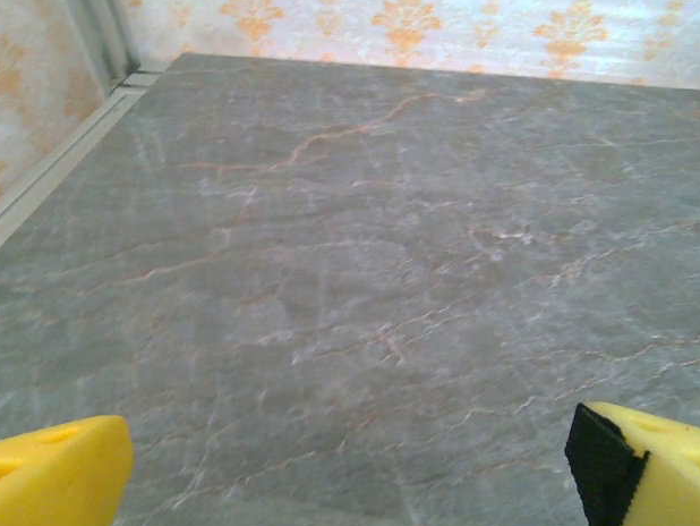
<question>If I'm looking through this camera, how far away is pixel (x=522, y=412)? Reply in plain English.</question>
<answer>Estimated at 18.8 centimetres.</answer>
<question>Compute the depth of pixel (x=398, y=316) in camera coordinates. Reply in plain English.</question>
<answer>Roughly 22.0 centimetres from the viewpoint.</answer>
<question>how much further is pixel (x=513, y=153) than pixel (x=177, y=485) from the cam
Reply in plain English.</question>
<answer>15.4 centimetres farther.</answer>
